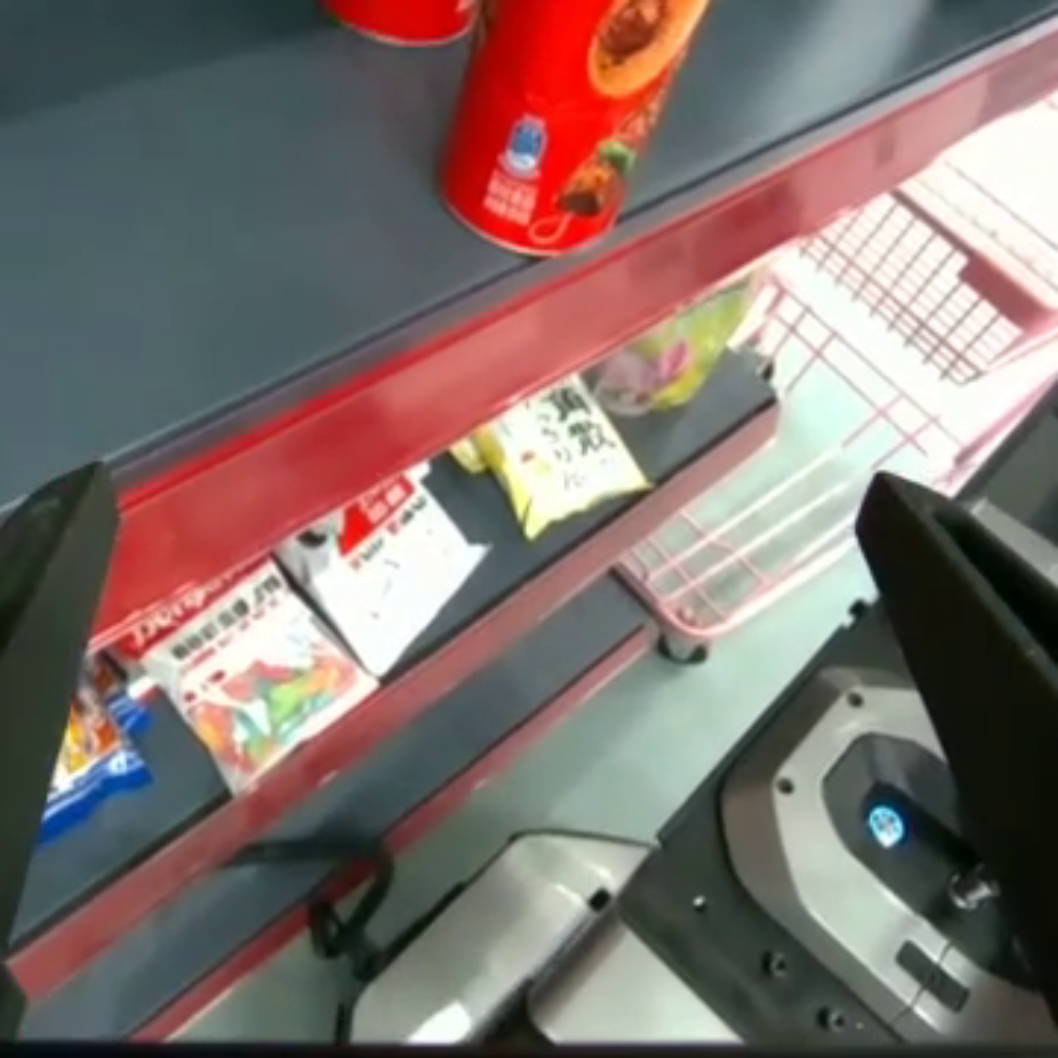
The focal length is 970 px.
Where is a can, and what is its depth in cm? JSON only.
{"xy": [577, 60], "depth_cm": 27.5}
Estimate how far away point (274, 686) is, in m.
0.645
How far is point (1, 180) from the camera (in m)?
0.302
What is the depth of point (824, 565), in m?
1.358
